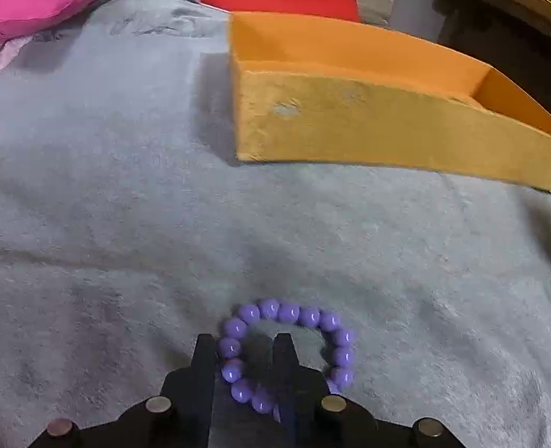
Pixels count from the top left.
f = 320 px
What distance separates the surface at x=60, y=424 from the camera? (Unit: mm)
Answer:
~54 mm
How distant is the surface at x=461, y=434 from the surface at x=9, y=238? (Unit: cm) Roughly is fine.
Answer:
~26 cm
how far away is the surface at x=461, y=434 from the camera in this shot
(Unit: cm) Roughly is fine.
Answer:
~10 cm
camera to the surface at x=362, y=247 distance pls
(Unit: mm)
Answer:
~170 mm
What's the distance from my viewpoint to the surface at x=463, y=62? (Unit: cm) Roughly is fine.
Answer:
~34 cm
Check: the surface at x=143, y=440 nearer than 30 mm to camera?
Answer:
No
